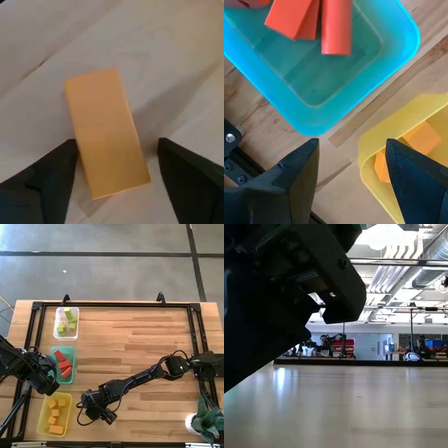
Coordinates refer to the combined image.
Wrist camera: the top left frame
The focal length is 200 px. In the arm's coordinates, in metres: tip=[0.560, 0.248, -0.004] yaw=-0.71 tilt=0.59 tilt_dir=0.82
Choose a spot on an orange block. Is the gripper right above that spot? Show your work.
Orange block: at (105, 130)
Where the gripper would land: (118, 146)
Gap right in the image ≈ -0.008 m
Gap up in the image ≈ 0.006 m
Image right, in the arm's axes = (cos(yaw), sin(yaw)) = (cos(-0.71), sin(-0.71)) = (0.758, -0.652)
Image up, in the arm's axes = (-sin(yaw), cos(yaw)) = (0.652, 0.758)
Move = gap right × image right + gap up × image up = -0.008 × (0.758, -0.652) + 0.006 × (0.652, 0.758) = (-0.002, 0.010) m
New position = tip + move = (0.560, 0.248) + (-0.002, 0.010) = (0.558, 0.258) m
Distance to move = √((-0.002)² + 0.010²) = 0.010 m
Lined up (within 0.02 m)? 0.010 < 0.02, so yes
